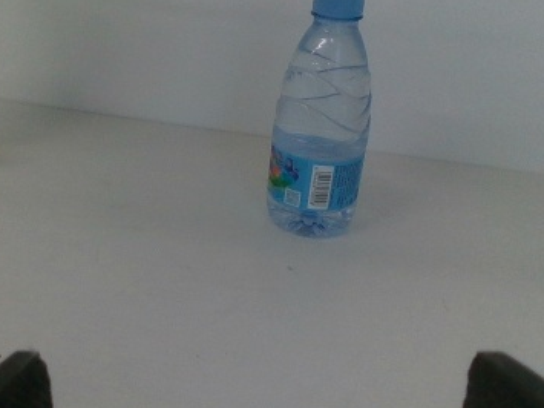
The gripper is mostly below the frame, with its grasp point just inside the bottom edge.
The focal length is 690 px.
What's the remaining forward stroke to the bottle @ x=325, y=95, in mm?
345 mm

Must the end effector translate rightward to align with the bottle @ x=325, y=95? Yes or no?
yes

